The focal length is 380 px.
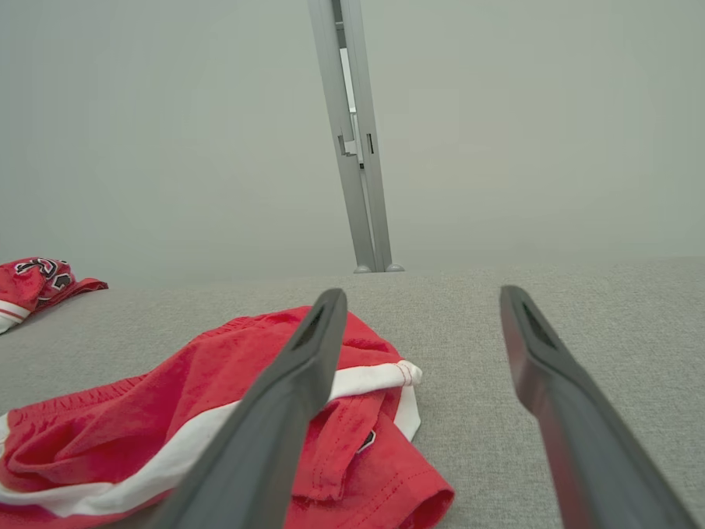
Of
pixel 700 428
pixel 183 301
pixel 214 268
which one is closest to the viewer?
pixel 700 428

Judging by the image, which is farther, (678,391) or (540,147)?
(540,147)

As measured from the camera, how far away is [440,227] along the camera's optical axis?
0.741 m

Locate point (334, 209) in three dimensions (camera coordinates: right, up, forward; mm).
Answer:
(-31, 107, 775)

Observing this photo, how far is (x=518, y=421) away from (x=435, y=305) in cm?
15.9

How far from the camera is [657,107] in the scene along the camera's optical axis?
1.855 ft

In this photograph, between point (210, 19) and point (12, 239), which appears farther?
point (12, 239)

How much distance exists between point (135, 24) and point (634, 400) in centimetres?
89.3

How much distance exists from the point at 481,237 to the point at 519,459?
0.562 m

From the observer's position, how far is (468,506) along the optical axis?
0.659ft

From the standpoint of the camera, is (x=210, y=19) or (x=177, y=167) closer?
(x=210, y=19)

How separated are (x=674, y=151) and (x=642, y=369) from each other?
0.546m

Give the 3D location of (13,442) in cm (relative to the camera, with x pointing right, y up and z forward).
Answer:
(-18.3, -9.6, 22.7)

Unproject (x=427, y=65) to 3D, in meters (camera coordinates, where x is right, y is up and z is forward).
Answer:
(0.125, 0.331, 0.628)

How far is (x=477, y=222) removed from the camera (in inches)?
28.31

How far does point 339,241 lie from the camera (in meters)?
0.802

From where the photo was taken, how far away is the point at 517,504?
0.640 feet

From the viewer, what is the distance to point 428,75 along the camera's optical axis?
2.083 feet

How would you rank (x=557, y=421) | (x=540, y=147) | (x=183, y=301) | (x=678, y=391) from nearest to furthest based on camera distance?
1. (x=557, y=421)
2. (x=678, y=391)
3. (x=183, y=301)
4. (x=540, y=147)

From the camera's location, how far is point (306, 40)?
657 millimetres

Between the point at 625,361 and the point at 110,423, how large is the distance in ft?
1.126

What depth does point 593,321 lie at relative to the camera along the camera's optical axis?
12.44 inches

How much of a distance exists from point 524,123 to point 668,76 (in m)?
0.235
